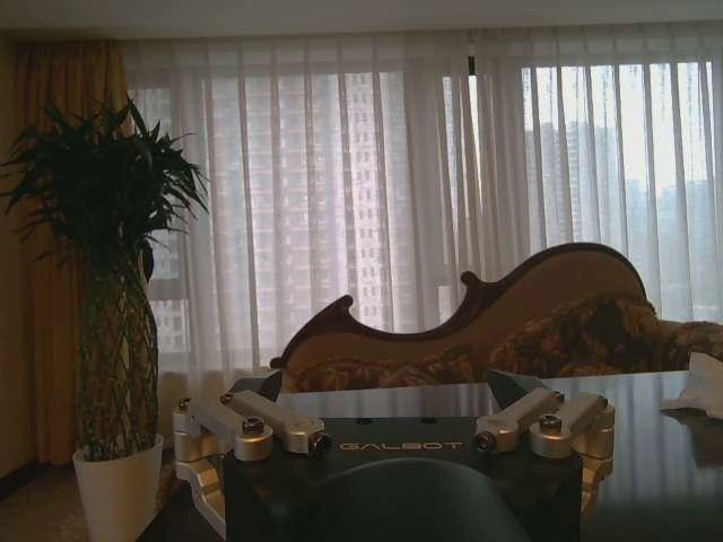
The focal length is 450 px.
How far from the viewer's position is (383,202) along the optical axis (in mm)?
2542

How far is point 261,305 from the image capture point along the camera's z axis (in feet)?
8.27

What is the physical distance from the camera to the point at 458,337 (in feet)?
6.31

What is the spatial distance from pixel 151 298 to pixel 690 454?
2.57 m

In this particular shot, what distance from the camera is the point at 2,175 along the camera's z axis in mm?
2191

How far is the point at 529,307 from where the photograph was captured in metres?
1.91

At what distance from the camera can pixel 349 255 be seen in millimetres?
2538

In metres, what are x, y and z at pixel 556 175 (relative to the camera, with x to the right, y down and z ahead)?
(1.138, -0.596, 2.605)

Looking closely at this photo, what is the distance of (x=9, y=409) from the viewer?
2213mm

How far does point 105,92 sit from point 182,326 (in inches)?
52.13

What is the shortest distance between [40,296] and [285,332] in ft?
4.19

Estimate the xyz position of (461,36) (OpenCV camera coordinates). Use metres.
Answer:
(0.572, -1.395, 2.564)

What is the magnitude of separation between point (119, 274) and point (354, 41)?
179.3 cm

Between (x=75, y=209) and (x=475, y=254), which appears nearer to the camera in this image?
(x=75, y=209)

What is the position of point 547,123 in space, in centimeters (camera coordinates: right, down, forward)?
(108.6, -90.2, 260.3)

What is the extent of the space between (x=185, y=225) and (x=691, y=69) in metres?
3.10

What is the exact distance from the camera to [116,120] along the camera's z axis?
1678mm

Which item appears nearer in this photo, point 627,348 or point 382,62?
point 627,348

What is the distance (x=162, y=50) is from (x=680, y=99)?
9.936ft

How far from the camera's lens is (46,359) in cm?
230.0

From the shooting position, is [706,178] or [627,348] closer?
[627,348]
